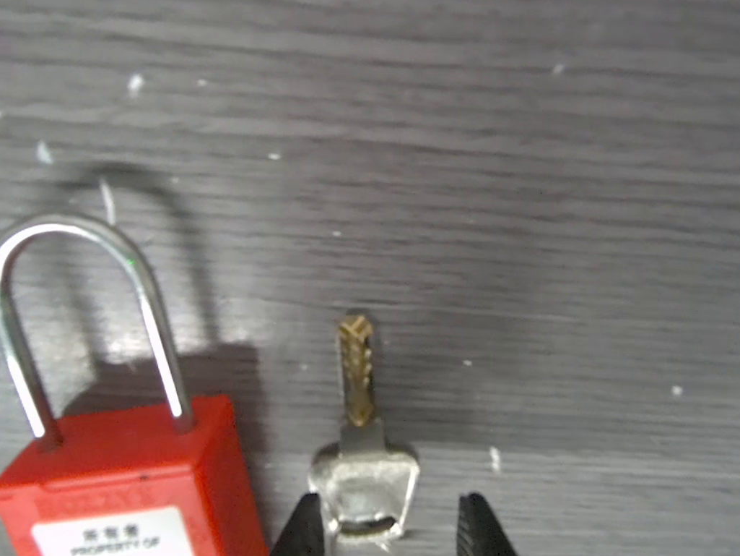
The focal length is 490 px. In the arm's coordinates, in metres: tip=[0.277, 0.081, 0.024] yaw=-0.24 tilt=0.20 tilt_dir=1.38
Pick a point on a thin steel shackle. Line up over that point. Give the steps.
Thin steel shackle: at (53, 224)
Spot straight below the gripper: (390, 460)
Offset right in the image ≈ -0.060 m
Offset up in the image ≈ 0.052 m
Image right, in the arm's axes = (cos(yaw), sin(yaw)) = (cos(-0.24), sin(-0.24)) = (0.971, -0.238)
Image up, in the arm's axes = (-sin(yaw), cos(yaw)) = (0.238, 0.971)
Move = offset right · image right + offset up · image up = -0.060 · (0.971, -0.238) + 0.052 · (0.238, 0.971) = (-0.046, 0.065) m
Goal = tip + move = (0.277, 0.081) + (-0.046, 0.065) = (0.231, 0.146) m
Distance to move = √((-0.046)² + 0.065²) = 0.080 m
Lined up before the move (within 0.02 m)? 0.080 ≥ 0.02, so no
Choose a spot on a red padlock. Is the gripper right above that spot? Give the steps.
Red padlock: at (120, 501)
Spot straight below the gripper: (390, 460)
Offset right in the image ≈ -0.048 m
Offset up in the image ≈ 0.008 m, after correcting for the viewing angle (in raw pixels, the point is below the landing spot)
Image right, in the arm's axes = (cos(yaw), sin(yaw)) = (cos(-0.24), sin(-0.24)) = (0.971, -0.238)
Image up, in the arm's axes = (-sin(yaw), cos(yaw)) = (0.238, 0.971)
Move = offset right · image right + offset up · image up = -0.048 · (0.971, -0.238) + 0.008 · (0.238, 0.971) = (-0.045, 0.019) m
Goal = tip + move = (0.277, 0.081) + (-0.045, 0.019) = (0.232, 0.100) m
Distance to move = √((-0.045)² + 0.019²) = 0.049 m
Lined up (within 0.02 m)? 0.049 ≥ 0.02, so no
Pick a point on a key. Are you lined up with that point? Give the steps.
Key: at (366, 474)
Spot straight below the gripper: (390, 460)
Offset right in the image ≈ -0.005 m
Offset up in the image ≈ -0.003 m
Image right, in the arm's axes = (cos(yaw), sin(yaw)) = (cos(-0.24), sin(-0.24)) = (0.971, -0.238)
Image up, in the arm's axes = (-sin(yaw), cos(yaw)) = (0.238, 0.971)
Move = offset right · image right + offset up · image up = -0.005 · (0.971, -0.238) + (-0.003) · (0.238, 0.971) = (-0.006, -0.002) m
Goal = tip + move = (0.277, 0.081) + (-0.006, -0.002) = (0.271, 0.079) m
Distance to move = √((-0.006)² + (-0.002)²) = 0.006 m
Lined up (within 0.02 m)? 0.006 < 0.02, so yes
